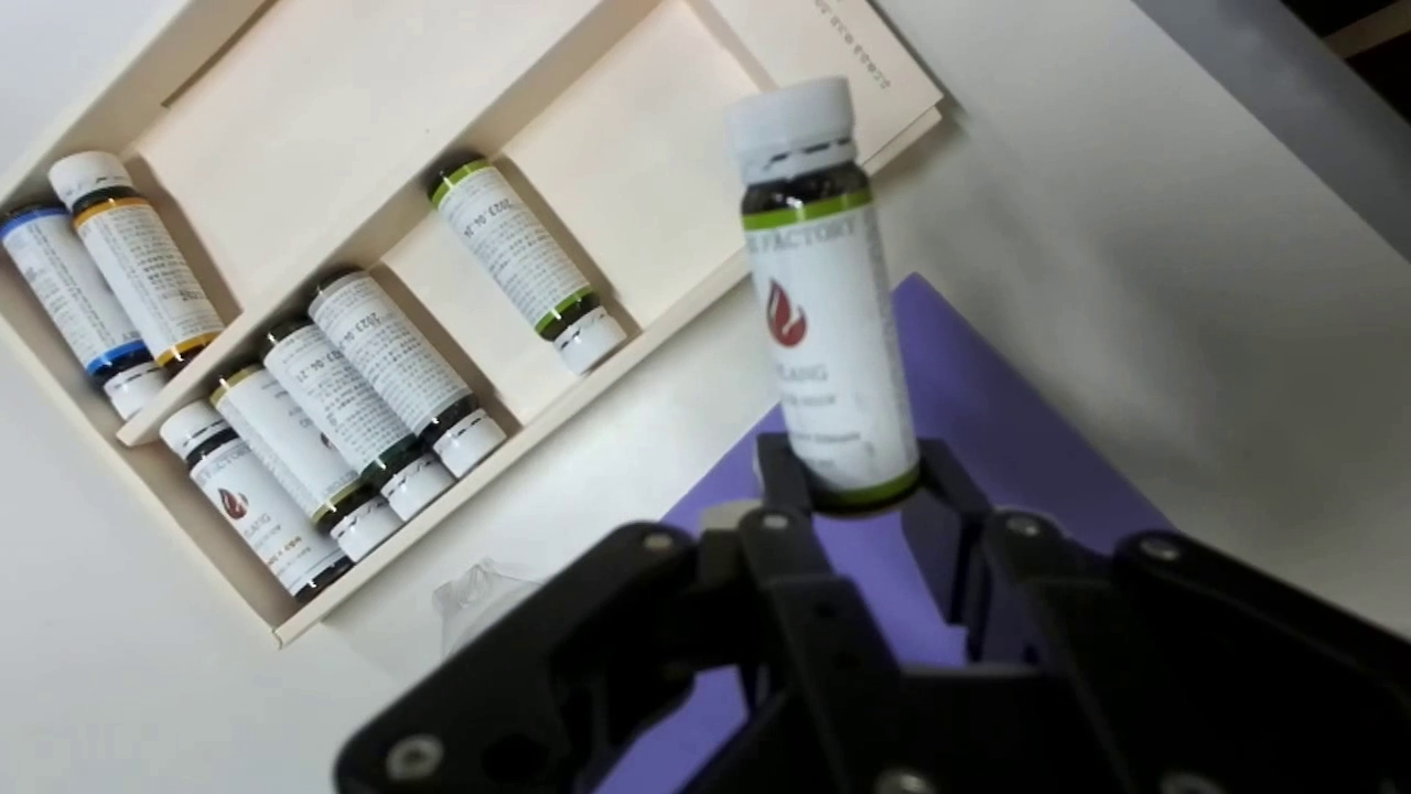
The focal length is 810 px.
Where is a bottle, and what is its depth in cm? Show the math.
Pixel: (839, 341)
Endpoints: (784, 88), (863, 506)
Size in the image = √((863 - 784)² + (506 - 88)²) = 425 px
Physical size ≈ 7.6 cm
Depth = focal length × physical size / size in the image = 810 × 7.6 / 425 = 14.5 cm
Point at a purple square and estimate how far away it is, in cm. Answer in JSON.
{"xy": [982, 386], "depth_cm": 27.6}
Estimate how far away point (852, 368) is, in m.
0.146
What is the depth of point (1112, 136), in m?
0.262
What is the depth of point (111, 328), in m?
0.279
